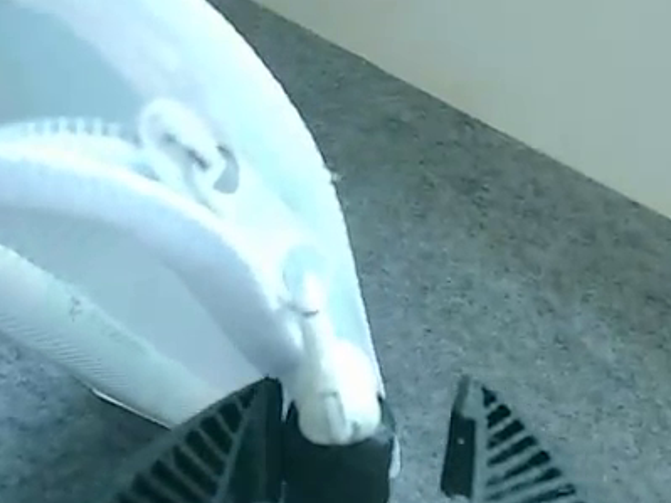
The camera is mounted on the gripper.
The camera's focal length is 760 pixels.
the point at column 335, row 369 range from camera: 12 cm
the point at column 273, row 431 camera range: 12 cm
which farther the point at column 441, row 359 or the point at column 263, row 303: The point at column 441, row 359
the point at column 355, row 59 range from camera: 48 cm
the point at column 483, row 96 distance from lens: 45 cm
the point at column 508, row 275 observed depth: 36 cm
